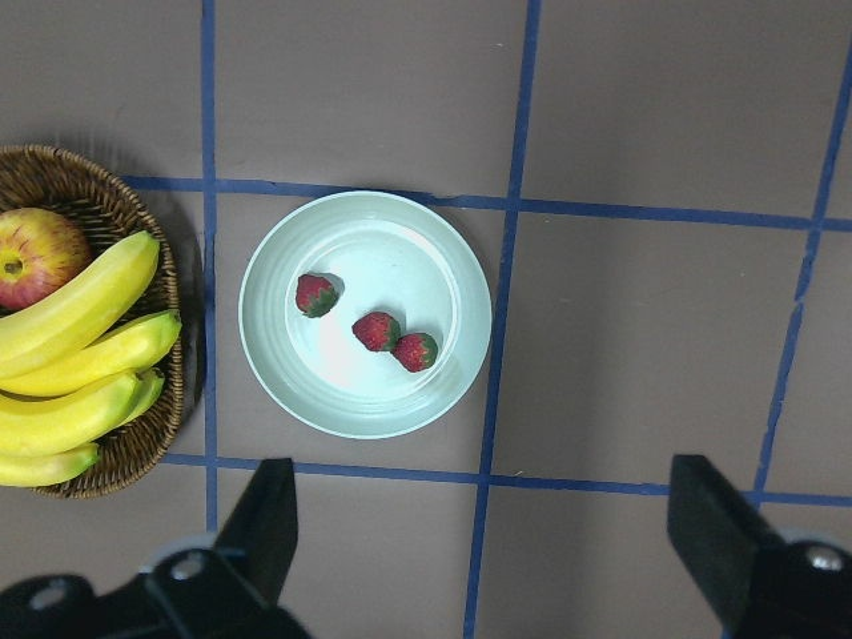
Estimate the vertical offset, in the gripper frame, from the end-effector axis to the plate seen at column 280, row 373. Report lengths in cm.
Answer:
Move 7.6 cm down.
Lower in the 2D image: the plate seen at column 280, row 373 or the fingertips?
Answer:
In the 2D image, the fingertips appear lower than the plate seen at column 280, row 373.
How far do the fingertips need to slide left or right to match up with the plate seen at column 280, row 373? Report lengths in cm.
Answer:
That's 14.5 cm to the left.
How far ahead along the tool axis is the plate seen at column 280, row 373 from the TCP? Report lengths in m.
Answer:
Approx. 0.332 m.
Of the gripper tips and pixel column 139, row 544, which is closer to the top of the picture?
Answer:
The gripper tips are closer to the top edge than pixel column 139, row 544.
